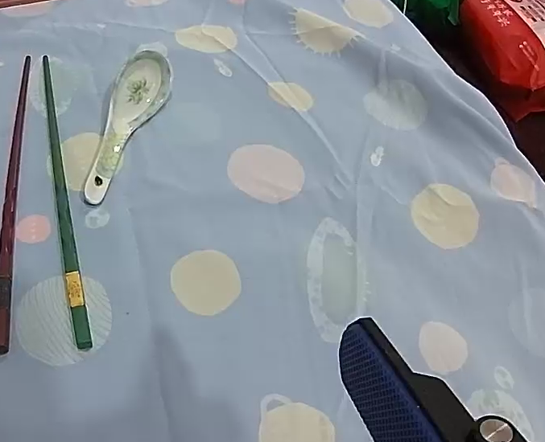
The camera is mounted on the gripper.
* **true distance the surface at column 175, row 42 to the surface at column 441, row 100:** 21.2 centimeters
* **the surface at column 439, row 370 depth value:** 23.4 centimeters
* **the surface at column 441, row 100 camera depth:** 34.9 centimeters
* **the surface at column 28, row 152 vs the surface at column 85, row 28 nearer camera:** The surface at column 28, row 152
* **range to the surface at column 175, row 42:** 37.4 centimeters
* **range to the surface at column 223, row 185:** 28.8 centimeters
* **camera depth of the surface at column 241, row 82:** 35.2 centimeters
